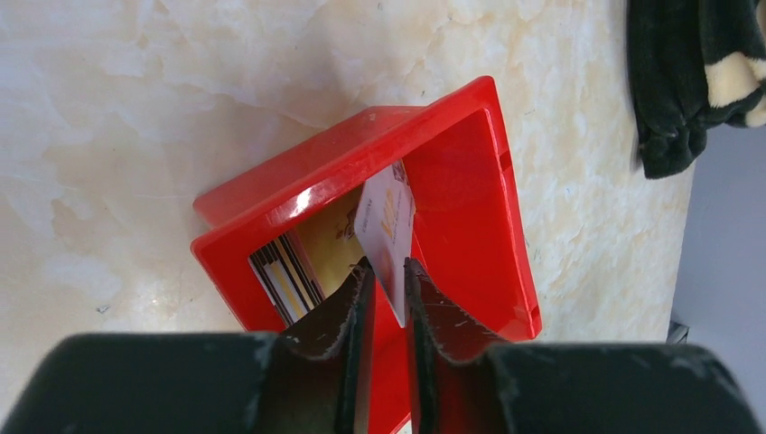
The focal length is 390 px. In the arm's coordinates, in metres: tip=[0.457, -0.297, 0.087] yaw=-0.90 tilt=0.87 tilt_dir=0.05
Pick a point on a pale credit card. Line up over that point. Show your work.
Pale credit card: pixel (388, 217)
Spot straight below the gripper: (314, 233)
Offset right in the picture ≈ 0.000 m
Offset up in the picture ≈ 0.019 m
Picture right, in the arm's axes = (cos(yaw), sin(yaw)) = (cos(-0.90), sin(-0.90)) = (0.622, -0.783)
Picture up, in the arm's axes = (-sin(yaw), cos(yaw)) = (0.783, 0.622)
Move = offset right × picture right + offset up × picture up = 0.000 × (0.622, -0.783) + 0.019 × (0.783, 0.622) = (0.015, 0.012) m
Goal = tip + move = (0.457, -0.297) + (0.015, 0.012) = (0.472, -0.285) m
Distance to move = √(0.015² + 0.012²) = 0.019 m
Lined up to begin with (within 0.02 m)? 0.019 < 0.02, so yes
